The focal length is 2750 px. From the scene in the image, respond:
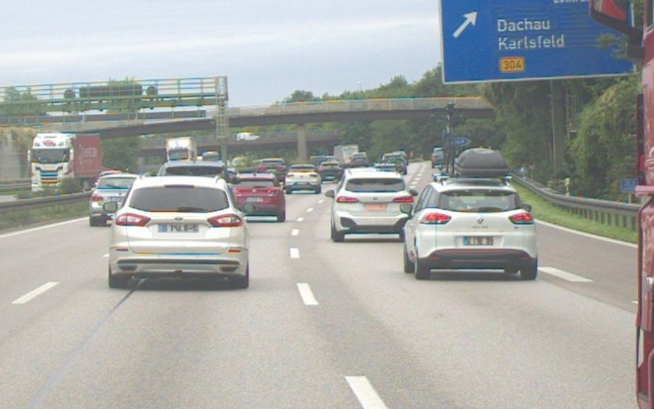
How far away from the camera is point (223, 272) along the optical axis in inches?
1332

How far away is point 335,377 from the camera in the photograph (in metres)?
20.5

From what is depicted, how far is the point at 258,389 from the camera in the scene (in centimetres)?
1926

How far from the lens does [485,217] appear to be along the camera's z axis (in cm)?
3747

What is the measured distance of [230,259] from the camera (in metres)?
33.8

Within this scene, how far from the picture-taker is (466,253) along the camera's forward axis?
1474 inches
